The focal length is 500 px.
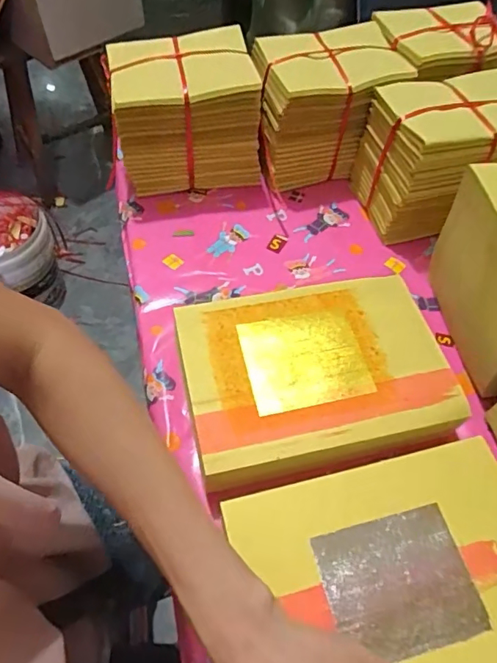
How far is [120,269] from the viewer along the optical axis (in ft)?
4.860

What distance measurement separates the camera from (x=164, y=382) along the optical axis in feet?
1.596

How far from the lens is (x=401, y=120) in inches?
20.05

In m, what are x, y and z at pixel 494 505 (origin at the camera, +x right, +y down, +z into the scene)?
(0.191, 0.135, 0.393)

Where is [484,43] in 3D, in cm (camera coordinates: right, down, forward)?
(27.2, -33.3, 56.3)

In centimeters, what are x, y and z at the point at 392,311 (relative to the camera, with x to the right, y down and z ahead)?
(13.7, -2.0, 47.5)

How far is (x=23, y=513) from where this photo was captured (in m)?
0.293

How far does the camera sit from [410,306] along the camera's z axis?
0.474m

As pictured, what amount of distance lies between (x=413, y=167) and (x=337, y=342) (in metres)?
0.205

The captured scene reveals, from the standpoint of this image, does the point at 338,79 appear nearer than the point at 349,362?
No

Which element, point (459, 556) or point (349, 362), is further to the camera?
point (349, 362)

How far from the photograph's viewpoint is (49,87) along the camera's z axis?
198.4cm

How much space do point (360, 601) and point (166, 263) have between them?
0.384 metres

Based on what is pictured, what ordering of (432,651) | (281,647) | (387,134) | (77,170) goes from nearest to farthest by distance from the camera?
(281,647) → (432,651) → (387,134) → (77,170)

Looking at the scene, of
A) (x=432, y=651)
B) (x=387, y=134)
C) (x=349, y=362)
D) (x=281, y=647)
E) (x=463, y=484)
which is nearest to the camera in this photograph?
(x=281, y=647)

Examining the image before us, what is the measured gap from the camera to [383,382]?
43.9 centimetres

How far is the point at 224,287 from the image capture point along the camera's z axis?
552 mm

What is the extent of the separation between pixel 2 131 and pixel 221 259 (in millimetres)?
1529

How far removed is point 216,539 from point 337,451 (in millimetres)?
136

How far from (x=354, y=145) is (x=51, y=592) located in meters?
0.564

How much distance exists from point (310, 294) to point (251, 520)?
21.6cm

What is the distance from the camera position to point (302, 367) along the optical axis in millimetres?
443

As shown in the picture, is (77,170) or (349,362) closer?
(349,362)
